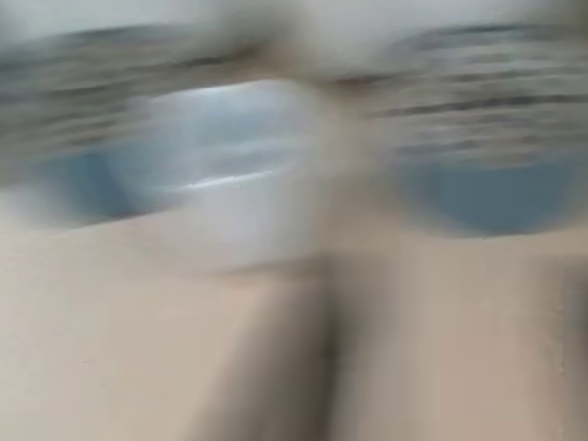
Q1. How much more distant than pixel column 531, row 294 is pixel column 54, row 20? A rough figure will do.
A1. About 11 cm.

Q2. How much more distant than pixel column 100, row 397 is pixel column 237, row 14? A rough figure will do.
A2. About 15 cm.

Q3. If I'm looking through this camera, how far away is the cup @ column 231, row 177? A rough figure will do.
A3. About 42 cm.

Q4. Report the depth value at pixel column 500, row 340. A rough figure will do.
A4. About 41 cm.

